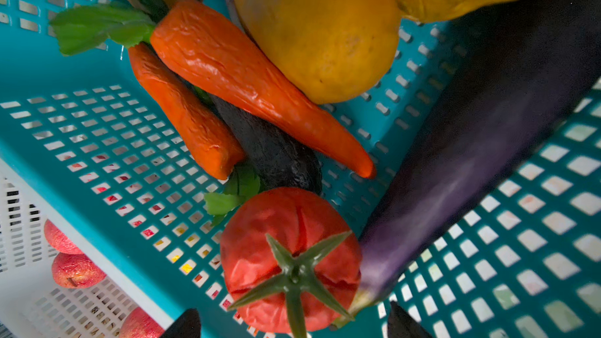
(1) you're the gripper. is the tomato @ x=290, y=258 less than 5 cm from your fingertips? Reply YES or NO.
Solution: YES
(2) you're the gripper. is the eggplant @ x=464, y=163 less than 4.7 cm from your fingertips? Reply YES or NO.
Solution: NO
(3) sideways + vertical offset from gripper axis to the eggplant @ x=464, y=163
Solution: right: 8.4 cm / up: 5.1 cm
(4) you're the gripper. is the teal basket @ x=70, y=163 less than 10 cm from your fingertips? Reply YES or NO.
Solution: NO
